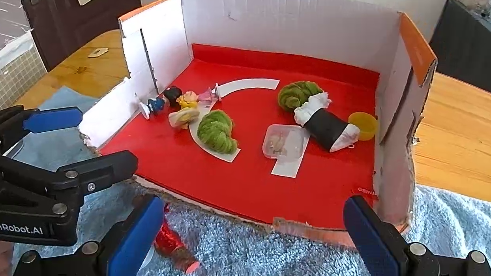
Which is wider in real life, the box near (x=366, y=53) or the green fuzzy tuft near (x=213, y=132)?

The box.

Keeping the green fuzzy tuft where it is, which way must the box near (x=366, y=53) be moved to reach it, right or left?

Left.

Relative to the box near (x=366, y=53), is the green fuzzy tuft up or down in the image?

Down.

